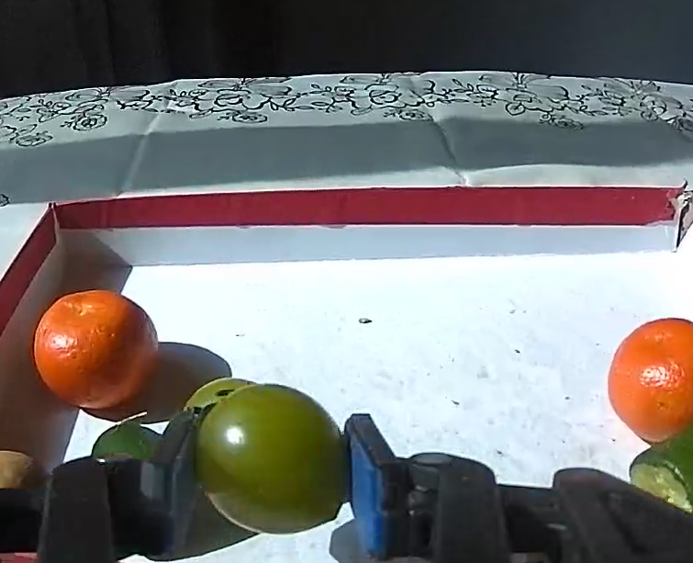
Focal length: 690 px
What's the extra depth of the surface at [165, 18] beyond the surface at [294, 272] in meters? A rough figure will do.
0.67 m
The surface at [375, 97] is it farther from camera than the surface at [488, 147]? Return a boolean.
true
distance from camera to the surface at [1, 408] in meters? A rough figure will do.
0.22 m
